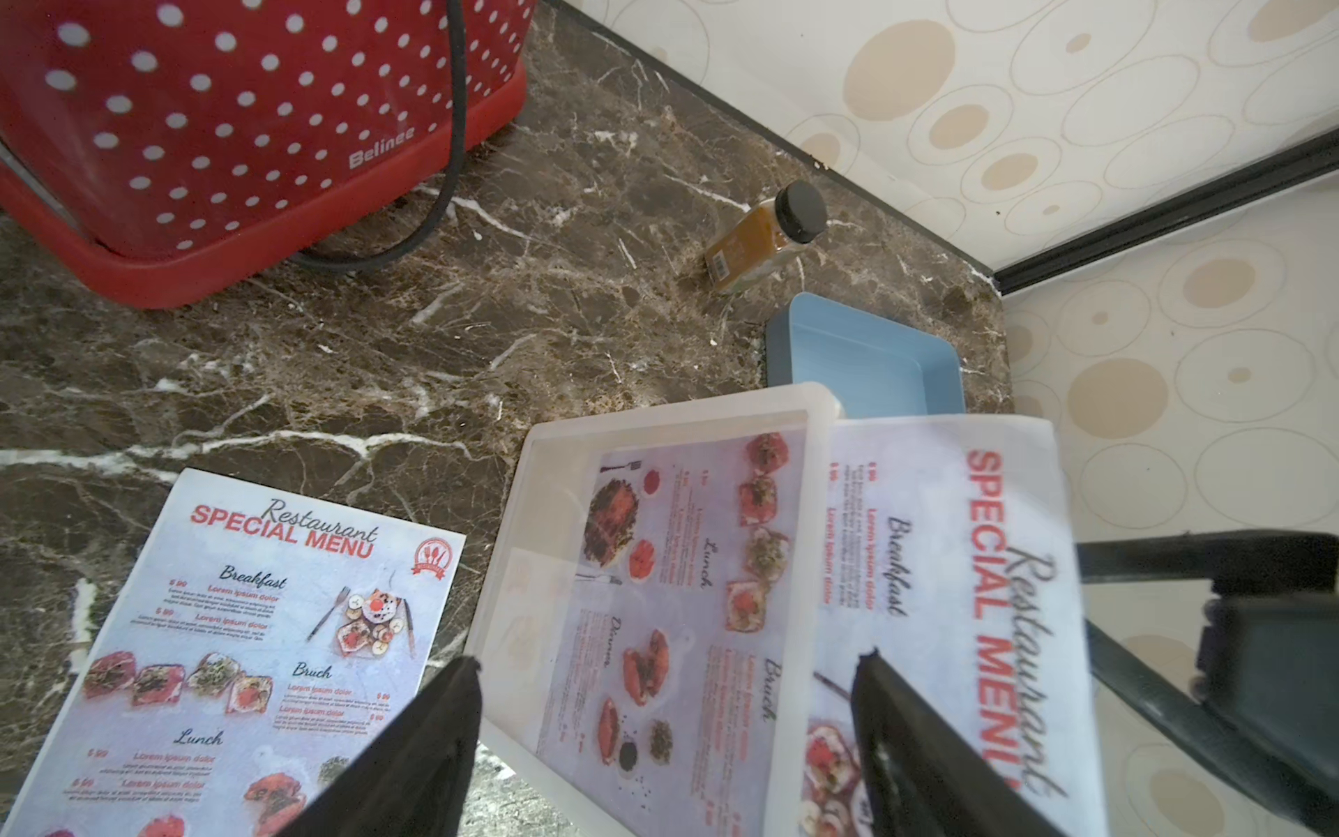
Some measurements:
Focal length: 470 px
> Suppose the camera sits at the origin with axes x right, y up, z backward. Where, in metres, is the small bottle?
(0.090, 0.139, -0.354)
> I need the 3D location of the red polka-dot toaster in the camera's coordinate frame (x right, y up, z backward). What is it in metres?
(-0.172, 0.103, -0.178)
